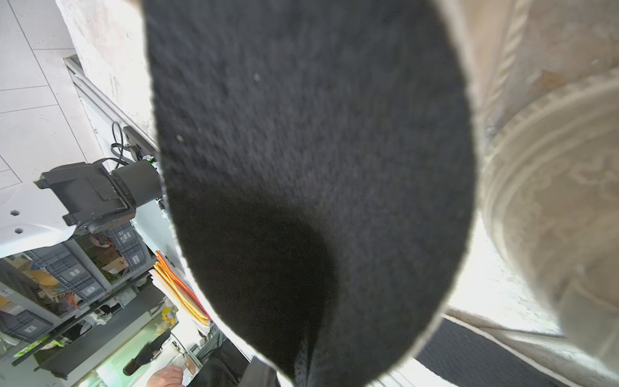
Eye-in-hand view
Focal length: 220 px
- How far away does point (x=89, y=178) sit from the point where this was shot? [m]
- About 0.308m.
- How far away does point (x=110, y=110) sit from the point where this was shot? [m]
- About 0.428m.
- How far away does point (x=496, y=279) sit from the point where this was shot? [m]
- About 0.145m.
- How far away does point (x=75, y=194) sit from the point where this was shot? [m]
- About 0.295m.
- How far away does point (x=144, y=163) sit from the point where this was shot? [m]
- About 0.360m.
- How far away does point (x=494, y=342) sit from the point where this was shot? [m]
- About 0.163m.
